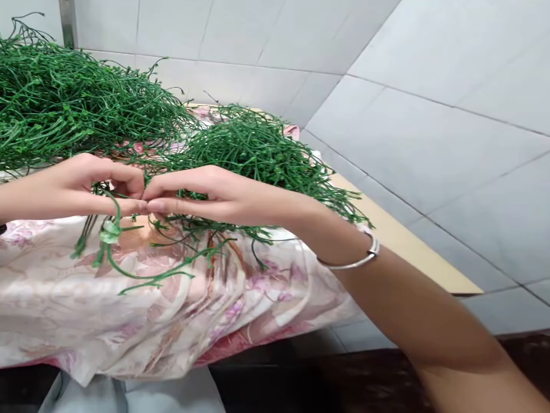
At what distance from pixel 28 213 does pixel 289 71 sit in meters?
0.754

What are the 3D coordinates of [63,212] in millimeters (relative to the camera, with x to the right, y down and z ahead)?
(-126, 10, 120)

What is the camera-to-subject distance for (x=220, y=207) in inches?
6.94

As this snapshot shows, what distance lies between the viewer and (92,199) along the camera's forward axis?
0.421 feet

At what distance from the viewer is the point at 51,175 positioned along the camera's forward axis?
0.371 ft

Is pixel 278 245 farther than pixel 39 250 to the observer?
Yes

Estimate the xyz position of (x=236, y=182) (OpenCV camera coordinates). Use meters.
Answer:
(-0.024, -0.021, 0.178)

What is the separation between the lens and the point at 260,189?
0.187m

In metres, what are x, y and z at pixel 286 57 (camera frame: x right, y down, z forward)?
(0.041, -0.484, 0.627)

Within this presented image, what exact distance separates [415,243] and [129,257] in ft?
1.111

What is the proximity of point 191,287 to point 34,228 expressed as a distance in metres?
0.167

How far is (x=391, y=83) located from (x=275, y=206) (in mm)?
627

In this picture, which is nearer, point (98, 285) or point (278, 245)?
point (98, 285)

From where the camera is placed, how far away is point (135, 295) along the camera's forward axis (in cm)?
18.7

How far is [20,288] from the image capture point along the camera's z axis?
0.455 ft

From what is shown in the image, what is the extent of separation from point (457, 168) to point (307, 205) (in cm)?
46.5

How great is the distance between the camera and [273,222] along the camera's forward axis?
7.65 inches

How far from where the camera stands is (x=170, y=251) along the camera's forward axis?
0.727 feet

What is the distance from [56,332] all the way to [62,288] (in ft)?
0.338

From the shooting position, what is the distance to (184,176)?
0.566 ft
